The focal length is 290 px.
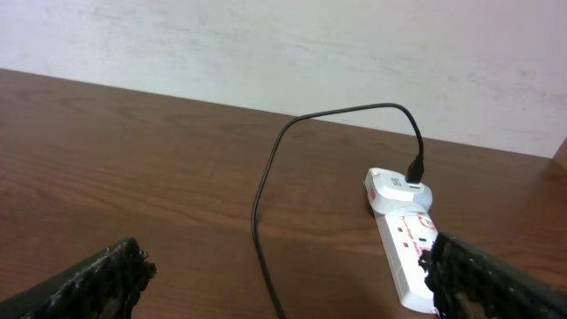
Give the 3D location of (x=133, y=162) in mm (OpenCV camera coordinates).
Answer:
(-209, 6, 405)

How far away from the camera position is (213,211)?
1.135ft

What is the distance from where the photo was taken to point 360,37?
1.755 ft

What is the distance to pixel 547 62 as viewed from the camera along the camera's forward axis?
52.9 cm

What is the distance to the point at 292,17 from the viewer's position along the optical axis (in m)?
0.525

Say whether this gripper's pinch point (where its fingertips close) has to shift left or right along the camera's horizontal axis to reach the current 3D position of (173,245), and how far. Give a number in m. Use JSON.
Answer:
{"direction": "left", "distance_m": 0.111}

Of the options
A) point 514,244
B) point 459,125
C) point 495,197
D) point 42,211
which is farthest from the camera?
point 459,125

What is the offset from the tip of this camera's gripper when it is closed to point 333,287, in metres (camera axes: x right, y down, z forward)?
(0.052, 0.091, 0.184)

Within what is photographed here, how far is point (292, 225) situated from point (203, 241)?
10.5 cm

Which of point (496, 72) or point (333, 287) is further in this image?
point (496, 72)

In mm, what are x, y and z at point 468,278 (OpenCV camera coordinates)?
(49, 32, 75)

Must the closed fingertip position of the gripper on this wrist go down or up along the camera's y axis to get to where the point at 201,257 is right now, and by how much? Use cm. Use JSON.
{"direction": "down", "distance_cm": 6.5}

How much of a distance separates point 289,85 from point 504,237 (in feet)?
1.428

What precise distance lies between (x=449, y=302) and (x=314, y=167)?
1.243 ft

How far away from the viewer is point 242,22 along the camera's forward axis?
53.6cm

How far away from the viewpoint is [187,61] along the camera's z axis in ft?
1.903

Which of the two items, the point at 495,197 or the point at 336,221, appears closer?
the point at 336,221

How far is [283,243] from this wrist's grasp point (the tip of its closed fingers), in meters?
0.232

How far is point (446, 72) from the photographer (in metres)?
0.554

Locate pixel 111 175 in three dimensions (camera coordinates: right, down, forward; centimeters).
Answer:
(-22.2, 2.3, 37.4)

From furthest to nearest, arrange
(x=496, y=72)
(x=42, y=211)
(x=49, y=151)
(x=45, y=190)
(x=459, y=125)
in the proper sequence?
(x=459, y=125) > (x=496, y=72) > (x=49, y=151) > (x=45, y=190) > (x=42, y=211)

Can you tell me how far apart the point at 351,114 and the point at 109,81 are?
525 mm

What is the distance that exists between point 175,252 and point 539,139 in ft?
2.429

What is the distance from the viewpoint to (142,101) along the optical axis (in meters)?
0.581

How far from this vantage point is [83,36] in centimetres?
56.8

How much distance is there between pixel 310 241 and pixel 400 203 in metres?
0.115
